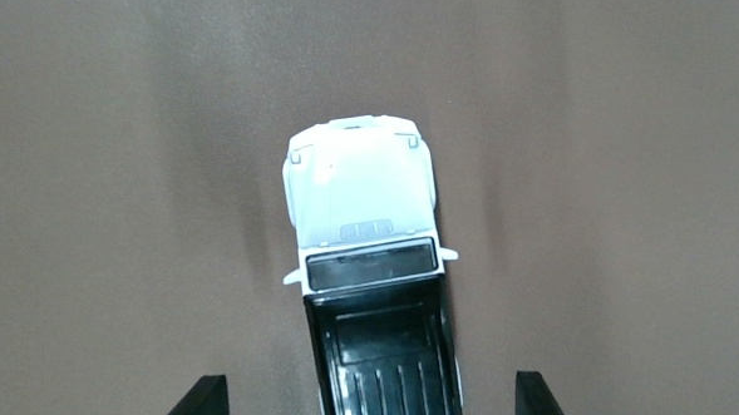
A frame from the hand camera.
From the wrist camera view, how far is the roof @ column 372, row 267 from the fingertips? Don't use digits. Four centimetres
